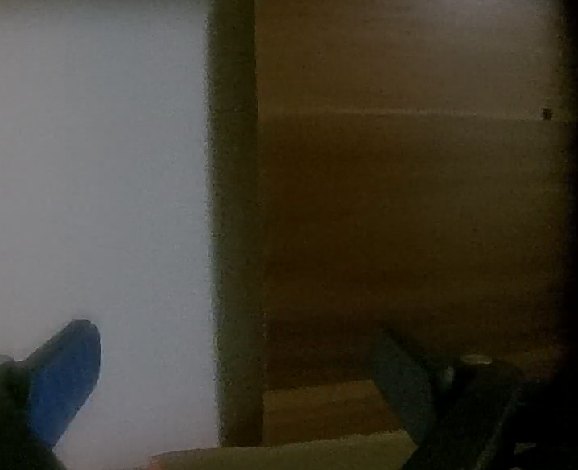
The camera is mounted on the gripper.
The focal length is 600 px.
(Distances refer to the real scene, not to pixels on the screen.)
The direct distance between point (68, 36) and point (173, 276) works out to 11.0 centimetres.
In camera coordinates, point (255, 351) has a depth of 25.0 centimetres.
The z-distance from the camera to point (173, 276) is 24.3 centimetres.
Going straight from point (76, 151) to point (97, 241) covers 3.8 centimetres.
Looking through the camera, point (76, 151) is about 23.0 centimetres away.
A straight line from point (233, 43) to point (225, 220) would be 7.5 centimetres long.
